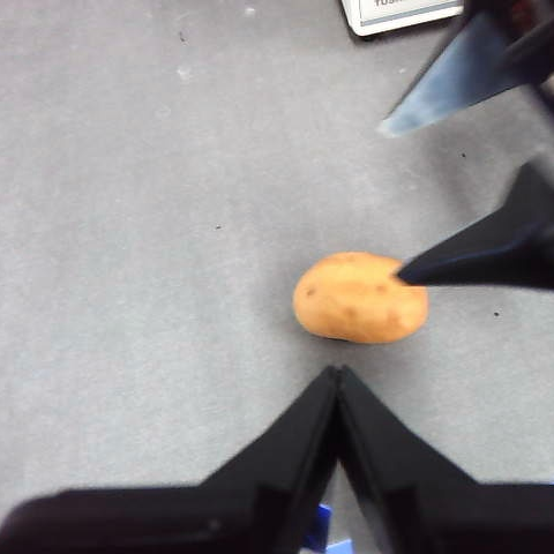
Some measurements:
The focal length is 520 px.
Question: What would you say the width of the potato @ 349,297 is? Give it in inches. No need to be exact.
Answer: 2 in

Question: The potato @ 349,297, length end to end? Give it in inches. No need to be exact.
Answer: About 3 in.

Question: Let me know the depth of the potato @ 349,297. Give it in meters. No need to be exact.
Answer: The depth is 0.32 m.

